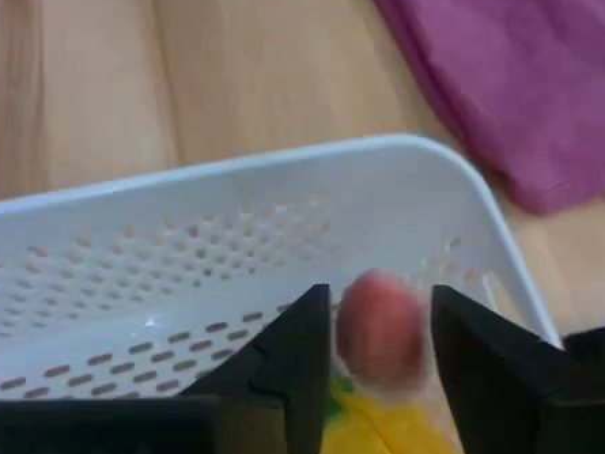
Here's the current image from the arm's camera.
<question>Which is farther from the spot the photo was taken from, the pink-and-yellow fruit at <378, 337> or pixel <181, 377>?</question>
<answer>Pixel <181, 377></answer>
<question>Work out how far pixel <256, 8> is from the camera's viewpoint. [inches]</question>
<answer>Around 9.9 in</answer>
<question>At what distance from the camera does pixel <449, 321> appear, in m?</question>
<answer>Around 0.093 m</answer>
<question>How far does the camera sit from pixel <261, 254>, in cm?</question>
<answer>Around 16.6 cm</answer>
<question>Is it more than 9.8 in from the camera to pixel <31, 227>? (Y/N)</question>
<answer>N</answer>
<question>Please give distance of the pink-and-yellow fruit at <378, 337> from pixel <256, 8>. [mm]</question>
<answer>Around 214 mm</answer>
